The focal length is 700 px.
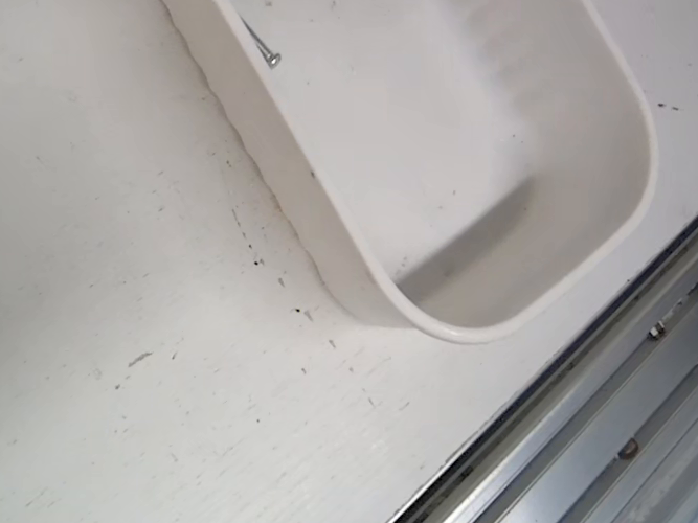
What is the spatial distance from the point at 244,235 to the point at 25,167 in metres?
0.10

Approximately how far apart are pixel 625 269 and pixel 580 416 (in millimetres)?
82

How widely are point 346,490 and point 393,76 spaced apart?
0.19 m

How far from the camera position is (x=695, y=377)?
41.6cm

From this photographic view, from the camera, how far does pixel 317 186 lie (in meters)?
0.27

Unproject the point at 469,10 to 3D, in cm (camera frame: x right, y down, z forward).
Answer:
(5.8, -12.0, 36.9)

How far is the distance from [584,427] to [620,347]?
4.8 centimetres

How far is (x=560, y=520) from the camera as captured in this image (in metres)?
0.36

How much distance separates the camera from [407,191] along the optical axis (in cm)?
34.9

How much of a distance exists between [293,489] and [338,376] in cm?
5.0

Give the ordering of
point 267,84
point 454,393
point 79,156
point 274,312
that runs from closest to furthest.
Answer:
point 267,84 < point 79,156 < point 274,312 < point 454,393

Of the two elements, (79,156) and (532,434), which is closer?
(79,156)

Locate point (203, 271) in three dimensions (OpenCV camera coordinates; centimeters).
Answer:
(-6.5, 0.4, 29.8)

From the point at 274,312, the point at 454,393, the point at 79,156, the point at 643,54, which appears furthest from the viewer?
the point at 643,54

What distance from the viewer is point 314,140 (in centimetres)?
33.1

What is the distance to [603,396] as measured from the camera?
0.39 m

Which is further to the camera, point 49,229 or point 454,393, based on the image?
point 454,393

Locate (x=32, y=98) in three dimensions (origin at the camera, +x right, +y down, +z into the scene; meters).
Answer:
(-0.134, -0.064, 0.277)

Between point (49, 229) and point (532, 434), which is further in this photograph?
point (532, 434)

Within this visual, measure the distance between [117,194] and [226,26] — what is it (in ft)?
0.27

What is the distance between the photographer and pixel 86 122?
0.28 meters

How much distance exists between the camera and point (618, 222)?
1.034ft

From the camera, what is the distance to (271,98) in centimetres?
26.1
